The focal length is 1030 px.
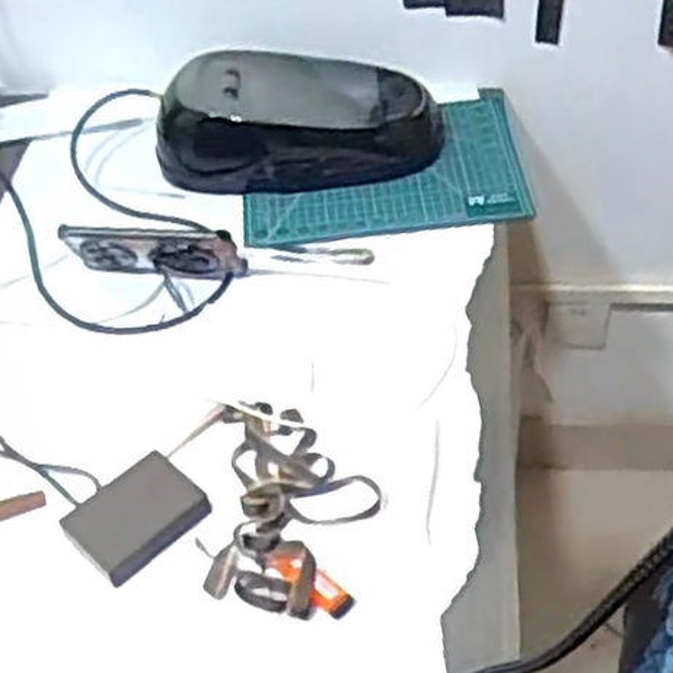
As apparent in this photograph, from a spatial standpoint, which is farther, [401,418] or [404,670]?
[401,418]

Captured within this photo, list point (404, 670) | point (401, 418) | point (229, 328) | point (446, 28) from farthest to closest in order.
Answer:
point (446, 28) → point (229, 328) → point (401, 418) → point (404, 670)

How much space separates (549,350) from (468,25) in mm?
557

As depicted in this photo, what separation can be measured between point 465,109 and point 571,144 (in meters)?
0.169

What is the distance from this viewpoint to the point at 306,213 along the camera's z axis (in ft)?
3.534

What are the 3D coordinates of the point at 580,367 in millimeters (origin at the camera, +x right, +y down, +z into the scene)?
(368, 47, 1540)

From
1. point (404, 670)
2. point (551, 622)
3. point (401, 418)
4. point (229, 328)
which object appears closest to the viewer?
point (404, 670)

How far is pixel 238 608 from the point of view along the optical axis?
76.3 cm

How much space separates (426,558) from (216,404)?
238 millimetres

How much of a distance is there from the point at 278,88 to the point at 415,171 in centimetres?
17.1

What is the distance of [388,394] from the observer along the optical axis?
89.6 centimetres

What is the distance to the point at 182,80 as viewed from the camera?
1118mm

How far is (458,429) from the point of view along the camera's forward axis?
0.862m

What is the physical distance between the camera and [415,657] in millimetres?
725

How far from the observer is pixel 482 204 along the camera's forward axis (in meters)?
1.081

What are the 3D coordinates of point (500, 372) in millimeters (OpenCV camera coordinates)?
(146, 32, 911)

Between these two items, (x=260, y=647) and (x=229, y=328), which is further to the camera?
(x=229, y=328)

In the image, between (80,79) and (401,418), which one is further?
(80,79)

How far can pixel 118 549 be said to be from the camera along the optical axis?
800mm

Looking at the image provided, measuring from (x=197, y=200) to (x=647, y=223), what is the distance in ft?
1.980

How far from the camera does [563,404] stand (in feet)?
5.315

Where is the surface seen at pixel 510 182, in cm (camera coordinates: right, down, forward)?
(18.4, -16.2, 109.2)

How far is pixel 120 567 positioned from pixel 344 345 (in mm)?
287
